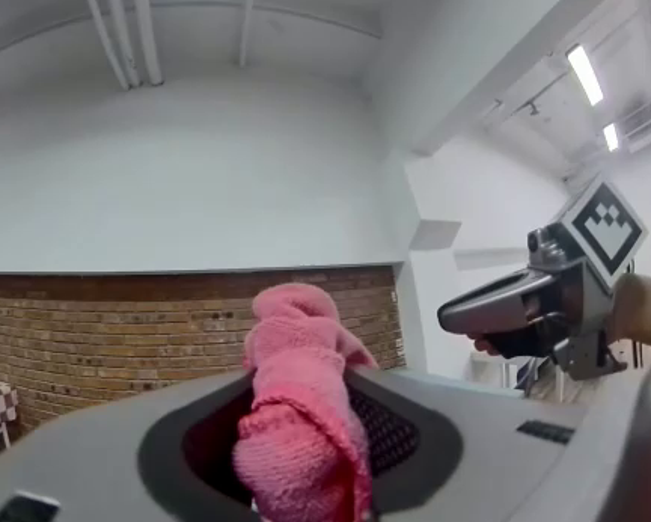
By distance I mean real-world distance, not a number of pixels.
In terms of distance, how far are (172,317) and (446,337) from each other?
63.12 inches

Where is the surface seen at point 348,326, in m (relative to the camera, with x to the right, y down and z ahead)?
(0.141, 0.382, 1.311)

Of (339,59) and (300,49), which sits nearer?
(300,49)

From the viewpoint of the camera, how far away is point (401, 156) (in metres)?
1.35

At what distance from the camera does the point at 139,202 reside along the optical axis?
0.87 meters

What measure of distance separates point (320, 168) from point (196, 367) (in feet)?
4.29

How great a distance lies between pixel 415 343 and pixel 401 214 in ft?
2.58

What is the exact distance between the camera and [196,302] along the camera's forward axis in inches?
39.63

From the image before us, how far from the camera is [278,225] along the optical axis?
1140mm

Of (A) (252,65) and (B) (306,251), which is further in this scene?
(A) (252,65)

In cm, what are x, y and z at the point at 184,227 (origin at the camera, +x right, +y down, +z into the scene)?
(-67.1, -16.5, 94.6)

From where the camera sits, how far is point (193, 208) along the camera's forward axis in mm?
982

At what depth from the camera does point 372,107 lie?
1.60 m

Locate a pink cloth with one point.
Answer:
[303,444]

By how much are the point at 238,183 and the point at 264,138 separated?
36.7cm

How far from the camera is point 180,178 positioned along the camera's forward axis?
38.63 inches

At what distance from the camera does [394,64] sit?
1.33 meters

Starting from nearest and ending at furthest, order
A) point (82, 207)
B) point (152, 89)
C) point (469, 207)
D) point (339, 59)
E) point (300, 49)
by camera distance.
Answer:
point (82, 207), point (152, 89), point (300, 49), point (339, 59), point (469, 207)
